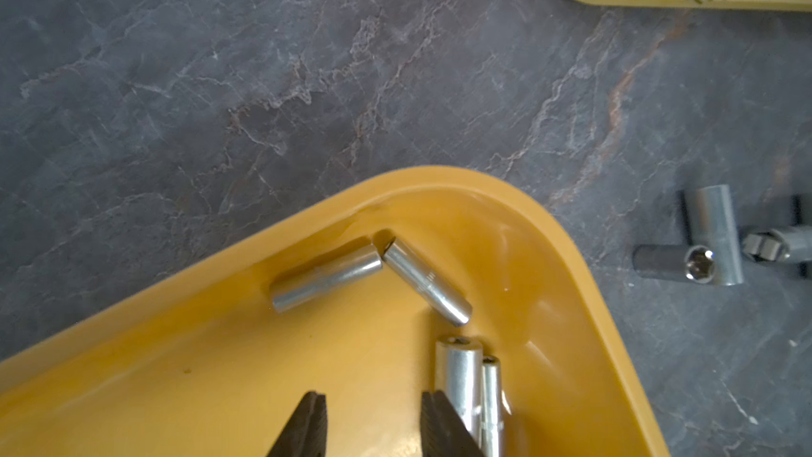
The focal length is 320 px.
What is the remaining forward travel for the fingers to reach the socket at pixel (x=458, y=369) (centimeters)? 3.1 centimeters
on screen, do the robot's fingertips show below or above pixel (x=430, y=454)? above
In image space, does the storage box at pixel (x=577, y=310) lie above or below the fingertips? above
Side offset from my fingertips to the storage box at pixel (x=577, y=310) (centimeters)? 6.1 centimeters to the right
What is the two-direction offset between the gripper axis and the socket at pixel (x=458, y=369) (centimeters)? 3.6 centimeters to the right, then 2.3 centimeters down
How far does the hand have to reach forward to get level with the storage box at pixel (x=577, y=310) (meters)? 0.012 meters
